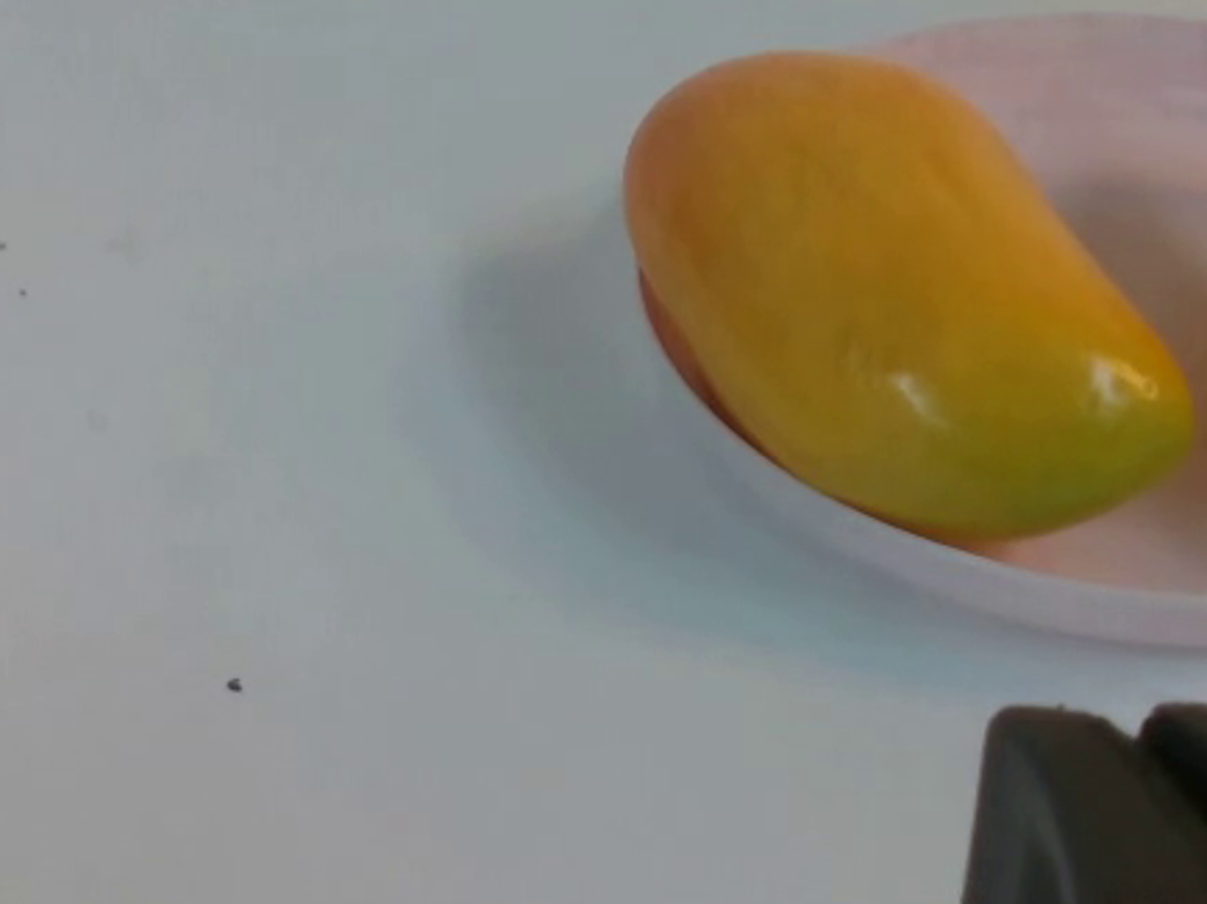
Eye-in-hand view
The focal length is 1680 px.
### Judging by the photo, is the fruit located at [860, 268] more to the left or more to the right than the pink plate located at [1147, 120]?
Left

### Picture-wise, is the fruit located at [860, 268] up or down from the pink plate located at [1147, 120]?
Down

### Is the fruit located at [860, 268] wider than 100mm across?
No

